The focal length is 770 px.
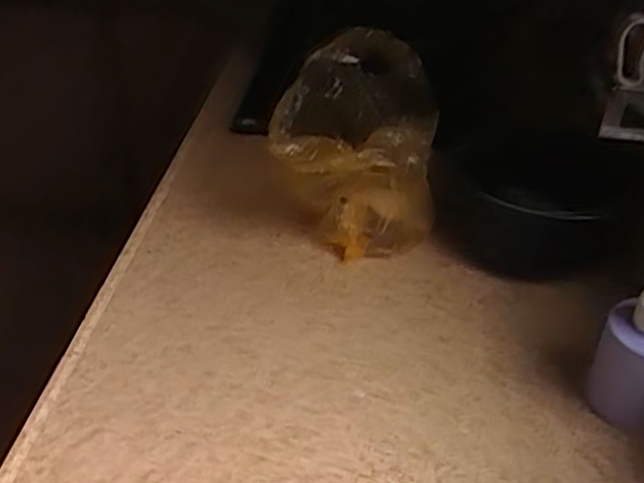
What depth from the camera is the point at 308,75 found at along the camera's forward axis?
2.952ft

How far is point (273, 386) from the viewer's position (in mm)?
723

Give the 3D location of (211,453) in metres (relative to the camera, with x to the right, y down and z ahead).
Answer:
(-0.095, 0.182, 0.658)

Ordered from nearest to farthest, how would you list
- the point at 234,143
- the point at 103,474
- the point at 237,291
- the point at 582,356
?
1. the point at 103,474
2. the point at 582,356
3. the point at 237,291
4. the point at 234,143

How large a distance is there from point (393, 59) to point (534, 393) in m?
0.41

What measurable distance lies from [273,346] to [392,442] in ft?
0.54

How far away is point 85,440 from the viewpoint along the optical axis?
0.67 metres

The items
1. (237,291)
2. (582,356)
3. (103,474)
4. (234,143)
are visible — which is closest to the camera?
(103,474)

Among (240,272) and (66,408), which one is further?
(240,272)

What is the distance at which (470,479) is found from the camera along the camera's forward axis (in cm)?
64.4

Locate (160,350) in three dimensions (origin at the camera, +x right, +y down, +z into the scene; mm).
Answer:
(-160, 108, 760)

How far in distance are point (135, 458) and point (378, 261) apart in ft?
1.19

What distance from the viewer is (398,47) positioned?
89.9 centimetres

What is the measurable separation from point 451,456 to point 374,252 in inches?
11.44

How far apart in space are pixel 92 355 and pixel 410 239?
39.7 centimetres

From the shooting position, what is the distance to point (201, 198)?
38.94 inches

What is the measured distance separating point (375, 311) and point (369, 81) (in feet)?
0.94

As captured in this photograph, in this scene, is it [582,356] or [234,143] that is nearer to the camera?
[582,356]

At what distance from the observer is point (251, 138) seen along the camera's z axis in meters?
1.09

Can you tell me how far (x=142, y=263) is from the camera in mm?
872

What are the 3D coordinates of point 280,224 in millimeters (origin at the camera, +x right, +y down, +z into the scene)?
(-51, -21, 933)

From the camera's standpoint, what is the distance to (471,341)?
77.4 cm

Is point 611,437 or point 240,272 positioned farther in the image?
point 240,272
